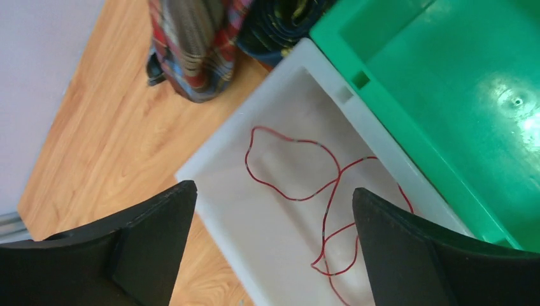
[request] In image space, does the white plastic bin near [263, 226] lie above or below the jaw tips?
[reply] below
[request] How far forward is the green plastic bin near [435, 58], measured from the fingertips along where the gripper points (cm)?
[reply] 8.0 cm
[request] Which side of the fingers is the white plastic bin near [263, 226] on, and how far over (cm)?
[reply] left 0.8 cm
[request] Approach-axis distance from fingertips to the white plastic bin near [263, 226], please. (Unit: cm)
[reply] 0.6 cm
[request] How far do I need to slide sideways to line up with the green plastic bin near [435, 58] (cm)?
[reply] right 10.2 cm
